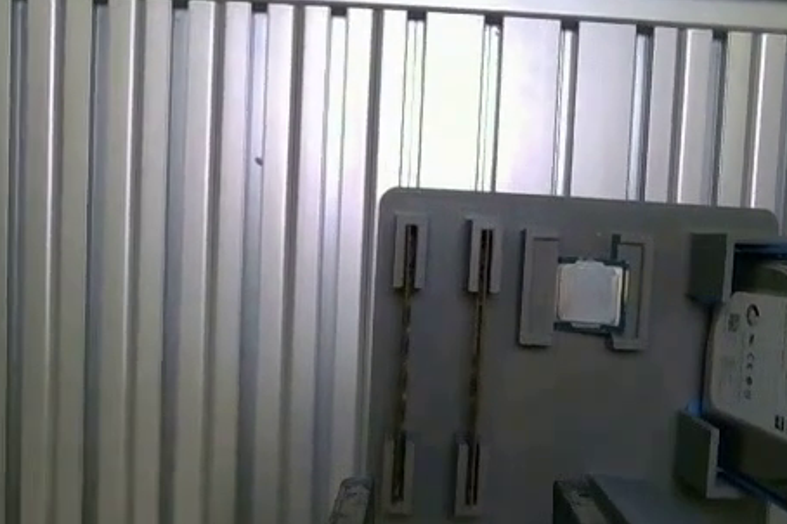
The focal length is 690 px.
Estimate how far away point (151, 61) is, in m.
0.343
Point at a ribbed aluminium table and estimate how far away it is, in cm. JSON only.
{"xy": [120, 294], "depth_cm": 34.8}
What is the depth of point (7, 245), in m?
0.345
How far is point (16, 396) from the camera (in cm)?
35.3
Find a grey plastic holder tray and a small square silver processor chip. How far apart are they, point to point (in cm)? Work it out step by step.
Grey plastic holder tray: at (553, 432), depth ≈ 35.3 cm
Small square silver processor chip: at (590, 294), depth ≈ 34.1 cm
Difference across the image ≈ 7.3 cm
Depth difference = 35.3 - 34.1 = 1.2 cm
Straight-line distance = √(difference across the image² + depth difference²) = √(7.3² + 1.2²) = 7.4 cm
